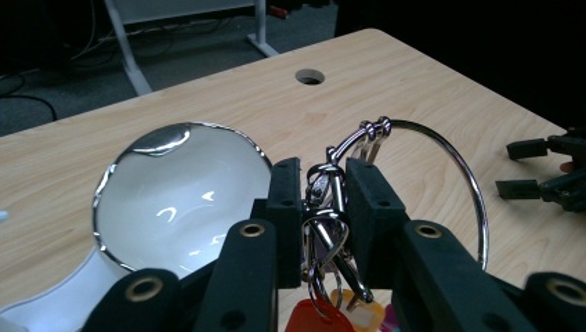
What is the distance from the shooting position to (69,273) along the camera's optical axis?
260 millimetres

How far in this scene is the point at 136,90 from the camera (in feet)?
4.660

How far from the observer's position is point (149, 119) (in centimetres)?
39.7

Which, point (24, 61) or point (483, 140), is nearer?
point (483, 140)

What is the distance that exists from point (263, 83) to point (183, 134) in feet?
0.913

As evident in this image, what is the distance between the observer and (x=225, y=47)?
1.824 meters

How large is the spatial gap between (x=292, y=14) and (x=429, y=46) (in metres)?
1.390

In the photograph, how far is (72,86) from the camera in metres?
1.439

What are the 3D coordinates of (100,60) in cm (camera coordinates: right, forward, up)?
(-104.0, 160.2, 57.2)

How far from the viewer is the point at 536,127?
456 mm

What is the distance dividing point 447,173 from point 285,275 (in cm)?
35.6

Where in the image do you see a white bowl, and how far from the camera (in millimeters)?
(176,201), 253 millimeters

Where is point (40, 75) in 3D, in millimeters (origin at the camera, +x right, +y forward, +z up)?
(-1249, 1472, 450)

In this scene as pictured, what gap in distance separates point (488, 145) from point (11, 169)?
0.591 m

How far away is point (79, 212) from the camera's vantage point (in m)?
0.298

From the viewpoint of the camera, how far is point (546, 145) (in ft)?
1.221

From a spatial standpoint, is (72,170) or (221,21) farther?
(221,21)

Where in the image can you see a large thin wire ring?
(473,201)

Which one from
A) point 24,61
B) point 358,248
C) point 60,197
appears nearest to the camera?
point 358,248
